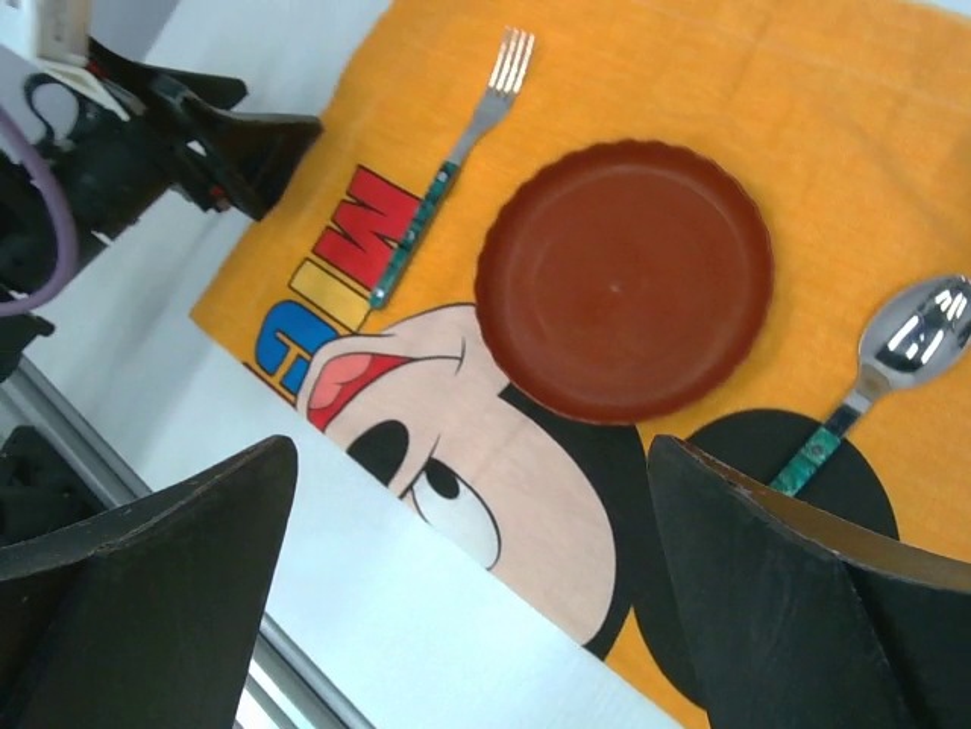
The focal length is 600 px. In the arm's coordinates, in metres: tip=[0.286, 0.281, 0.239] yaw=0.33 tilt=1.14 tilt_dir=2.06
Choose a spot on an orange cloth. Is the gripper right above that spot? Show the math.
Orange cloth: at (830, 105)
Going straight down, the gripper lands at: (591, 487)
Gap right in the image ≈ 0.149 m
Gap up in the image ≈ 0.217 m
Image right, in the arm's axes = (cos(yaw), sin(yaw)) = (cos(0.33), sin(0.33)) = (0.946, 0.324)
Image up, in the arm's axes = (-sin(yaw), cos(yaw)) = (-0.324, 0.946)
Move = gap right × image right + gap up × image up = 0.149 × (0.946, 0.324) + 0.217 × (-0.324, 0.946) = (0.071, 0.254) m
Target = tip + move = (0.286, 0.281) + (0.071, 0.254) = (0.357, 0.535) m
Distance to move = √(0.071² + 0.254²) = 0.264 m
Lined up (within 0.02 m)? 0.264 ≥ 0.02, so no
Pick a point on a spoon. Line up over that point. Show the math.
Spoon: at (918, 334)
Going straight down, the gripper lands at: (591, 487)
Gap right in the image ≈ 0.169 m
Gap up in the image ≈ 0.072 m
Image right, in the arm's axes = (cos(yaw), sin(yaw)) = (cos(0.33), sin(0.33)) = (0.946, 0.324)
Image up, in the arm's axes = (-sin(yaw), cos(yaw)) = (-0.324, 0.946)
Move = gap right × image right + gap up × image up = 0.169 × (0.946, 0.324) + 0.072 × (-0.324, 0.946) = (0.137, 0.123) m
Target = tip + move = (0.286, 0.281) + (0.137, 0.123) = (0.423, 0.404) m
Distance to move = √(0.137² + 0.123²) = 0.184 m
Lined up already (within 0.02 m)? 0.184 ≥ 0.02, so no
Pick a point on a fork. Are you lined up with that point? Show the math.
Fork: at (510, 67)
Going straight down, the gripper lands at: (591, 487)
Gap right in the image ≈ -0.044 m
Gap up in the image ≈ 0.291 m
Image right, in the arm's axes = (cos(yaw), sin(yaw)) = (cos(0.33), sin(0.33)) = (0.946, 0.324)
Image up, in the arm's axes = (-sin(yaw), cos(yaw)) = (-0.324, 0.946)
Move = gap right × image right + gap up × image up = -0.044 × (0.946, 0.324) + 0.291 × (-0.324, 0.946) = (-0.136, 0.261) m
Target = tip + move = (0.286, 0.281) + (-0.136, 0.261) = (0.150, 0.542) m
Distance to move = √((-0.136)² + 0.261²) = 0.294 m
Lined up (within 0.02 m)? 0.294 ≥ 0.02, so no
